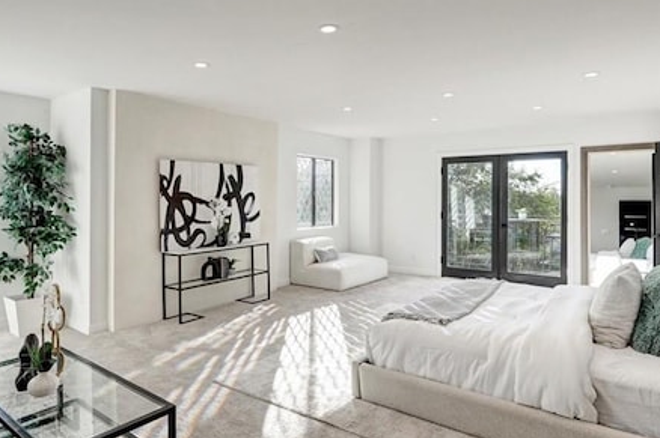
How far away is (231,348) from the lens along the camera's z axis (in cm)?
401

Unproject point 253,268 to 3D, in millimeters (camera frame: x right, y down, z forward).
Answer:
(-1031, 651, 5980)

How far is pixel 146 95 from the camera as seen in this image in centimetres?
447

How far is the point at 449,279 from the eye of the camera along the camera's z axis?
294 inches

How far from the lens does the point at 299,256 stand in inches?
266

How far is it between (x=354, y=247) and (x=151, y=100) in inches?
183

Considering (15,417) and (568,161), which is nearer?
(15,417)

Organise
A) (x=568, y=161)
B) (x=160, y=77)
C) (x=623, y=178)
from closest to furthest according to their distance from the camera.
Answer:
(x=160, y=77) → (x=568, y=161) → (x=623, y=178)

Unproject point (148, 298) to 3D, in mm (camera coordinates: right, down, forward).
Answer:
(-1942, 843, 4710)

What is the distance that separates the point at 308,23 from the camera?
8.52ft

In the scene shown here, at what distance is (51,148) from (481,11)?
162 inches

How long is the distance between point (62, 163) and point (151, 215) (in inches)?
41.3

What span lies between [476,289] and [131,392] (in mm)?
2728

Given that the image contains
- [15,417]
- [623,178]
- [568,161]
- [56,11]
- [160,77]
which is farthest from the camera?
[623,178]

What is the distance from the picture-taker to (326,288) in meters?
6.49

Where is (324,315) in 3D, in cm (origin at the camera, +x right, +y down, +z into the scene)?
(-8, 108, 518)

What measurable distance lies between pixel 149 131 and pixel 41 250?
5.15 ft

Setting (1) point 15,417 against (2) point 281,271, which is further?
(2) point 281,271

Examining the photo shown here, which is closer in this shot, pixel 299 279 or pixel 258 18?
pixel 258 18

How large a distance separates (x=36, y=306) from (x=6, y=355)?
670mm

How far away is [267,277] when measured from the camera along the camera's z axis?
20.1ft

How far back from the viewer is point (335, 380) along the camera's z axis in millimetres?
3423

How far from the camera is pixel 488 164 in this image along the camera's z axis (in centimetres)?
720
